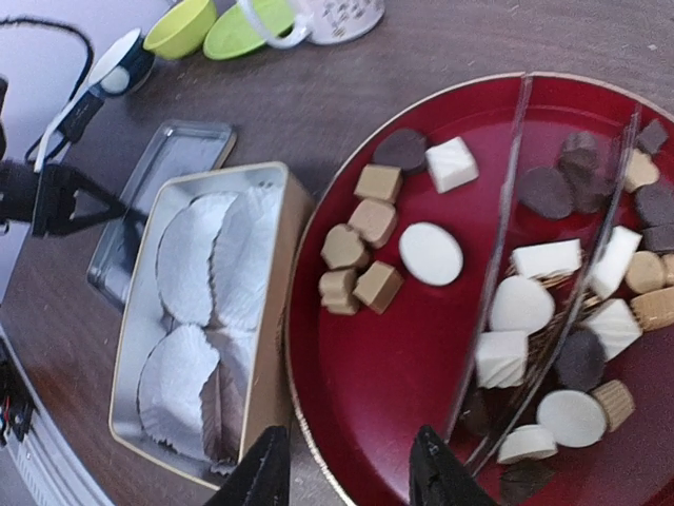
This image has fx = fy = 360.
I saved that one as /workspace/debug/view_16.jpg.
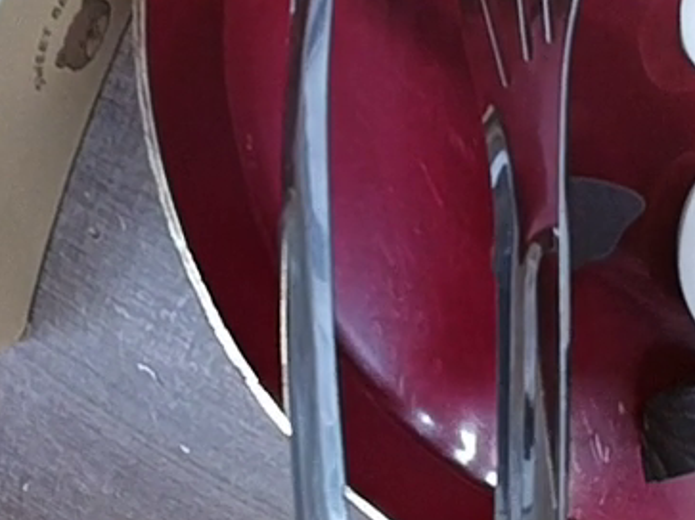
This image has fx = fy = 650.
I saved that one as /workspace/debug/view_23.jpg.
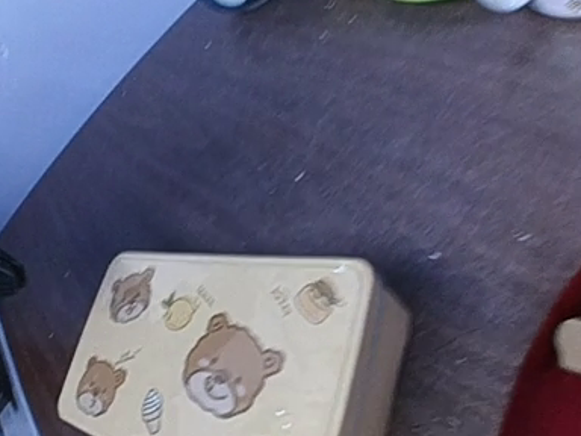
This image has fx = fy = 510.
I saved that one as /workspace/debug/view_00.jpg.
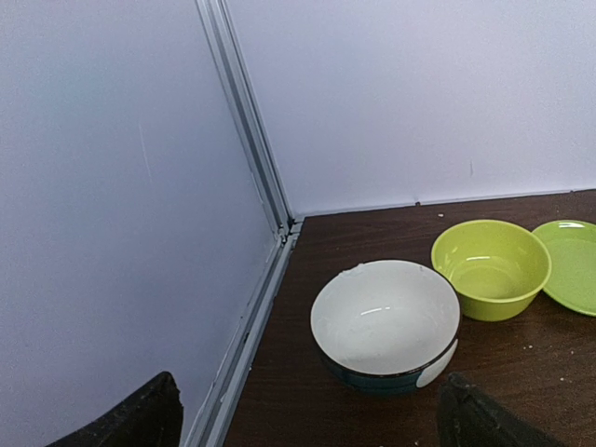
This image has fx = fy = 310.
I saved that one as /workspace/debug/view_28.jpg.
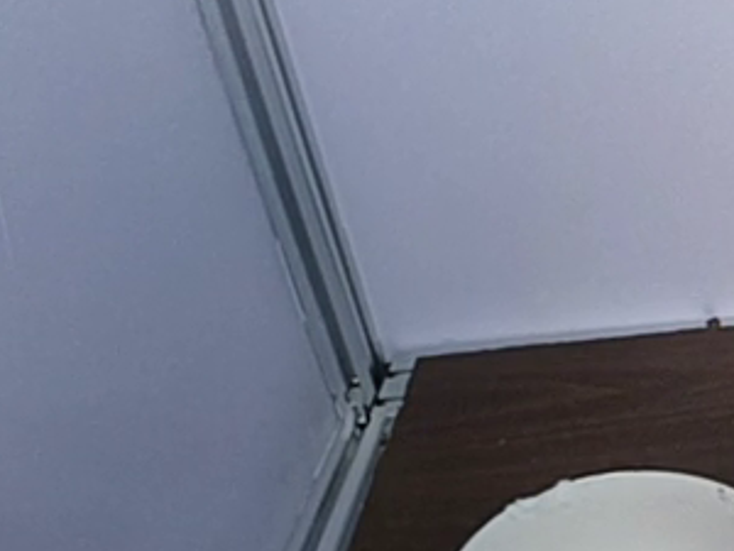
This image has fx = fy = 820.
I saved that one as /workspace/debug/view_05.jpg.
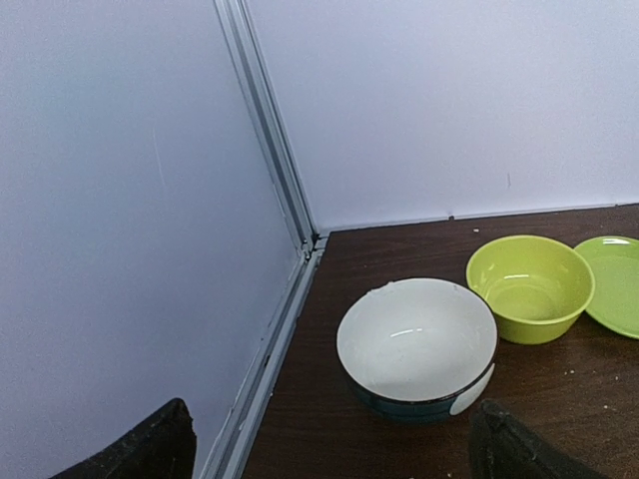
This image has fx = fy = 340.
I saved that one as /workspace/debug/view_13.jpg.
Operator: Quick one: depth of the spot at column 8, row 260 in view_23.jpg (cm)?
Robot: About 15 centimetres
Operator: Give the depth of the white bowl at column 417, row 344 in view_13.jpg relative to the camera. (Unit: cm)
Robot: About 26 centimetres
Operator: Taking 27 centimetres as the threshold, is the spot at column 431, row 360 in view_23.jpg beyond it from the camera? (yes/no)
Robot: No
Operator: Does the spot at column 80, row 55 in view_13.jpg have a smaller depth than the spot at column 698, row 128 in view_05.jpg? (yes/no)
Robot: Yes
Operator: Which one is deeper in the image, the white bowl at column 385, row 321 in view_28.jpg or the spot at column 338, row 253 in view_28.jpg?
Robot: The spot at column 338, row 253 in view_28.jpg
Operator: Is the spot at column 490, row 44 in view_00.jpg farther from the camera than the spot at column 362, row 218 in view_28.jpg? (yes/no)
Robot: No
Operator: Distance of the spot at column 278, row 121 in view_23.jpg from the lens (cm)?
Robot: About 14 centimetres
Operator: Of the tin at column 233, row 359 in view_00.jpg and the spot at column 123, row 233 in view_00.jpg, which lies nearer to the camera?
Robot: The tin at column 233, row 359 in view_00.jpg
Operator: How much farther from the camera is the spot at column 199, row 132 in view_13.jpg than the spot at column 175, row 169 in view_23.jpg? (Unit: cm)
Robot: 18 centimetres
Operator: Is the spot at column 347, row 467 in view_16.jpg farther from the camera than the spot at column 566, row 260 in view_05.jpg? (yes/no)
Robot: No
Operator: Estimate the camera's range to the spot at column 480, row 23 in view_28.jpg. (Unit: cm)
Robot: About 30 centimetres
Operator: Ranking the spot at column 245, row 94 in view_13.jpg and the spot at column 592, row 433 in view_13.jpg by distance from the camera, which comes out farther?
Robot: The spot at column 245, row 94 in view_13.jpg
